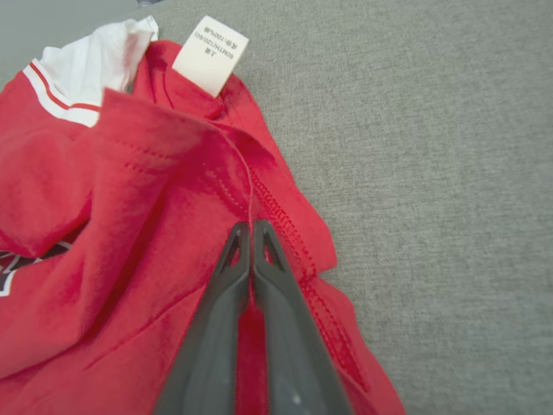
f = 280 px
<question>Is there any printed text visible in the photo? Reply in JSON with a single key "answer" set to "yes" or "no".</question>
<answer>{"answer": "yes"}</answer>
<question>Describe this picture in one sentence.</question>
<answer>A gripper with two dark, narrow fingers is over a bunched red garment with a white tag, lying on a grey fabric-like surface.</answer>
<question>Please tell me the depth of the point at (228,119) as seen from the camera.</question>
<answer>approx. 14.8 centimetres</answer>
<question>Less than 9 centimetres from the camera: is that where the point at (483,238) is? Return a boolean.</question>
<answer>false</answer>
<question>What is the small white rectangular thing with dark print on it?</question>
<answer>A clothing label</answer>
